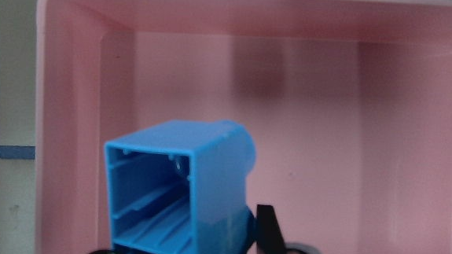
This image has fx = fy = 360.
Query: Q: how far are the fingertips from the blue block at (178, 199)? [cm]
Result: 3.6cm
